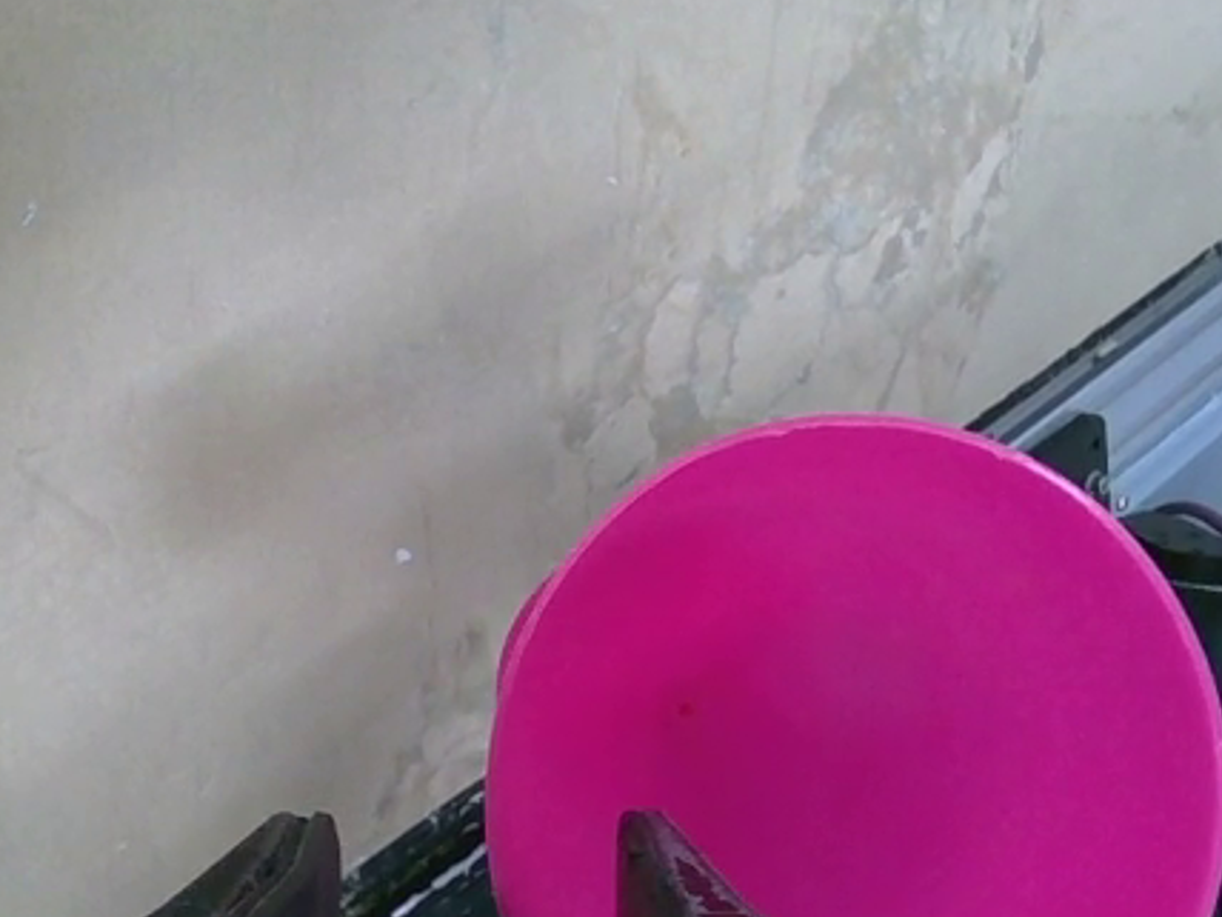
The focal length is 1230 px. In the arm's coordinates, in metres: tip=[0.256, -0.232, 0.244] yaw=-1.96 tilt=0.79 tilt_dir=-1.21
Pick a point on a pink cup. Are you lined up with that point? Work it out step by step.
Pink cup: pixel (852, 658)
Going straight down, the gripper lands at: (473, 836)
Gap right in the picture ~ 0.050 m
Gap up in the picture ~ 0.017 m
Picture right, in the arm's axes = (cos(yaw), sin(yaw)) = (cos(-1.96), sin(-1.96)) = (-0.379, -0.925)
Picture up, in the arm's axes = (-sin(yaw), cos(yaw)) = (0.925, -0.379)
Move = gap right * picture right + gap up * picture up = 0.050 * (-0.379, -0.925) + 0.017 * (0.925, -0.379) = (-0.003, -0.053) m
Goal = tip + move = (0.256, -0.232) + (-0.003, -0.053) = (0.253, -0.285) m
Distance to move = sqrt((-0.003)**2 + (-0.053)**2) = 0.053 m
Lined up (within 0.02 m)? 0.053 >= 0.02, so no
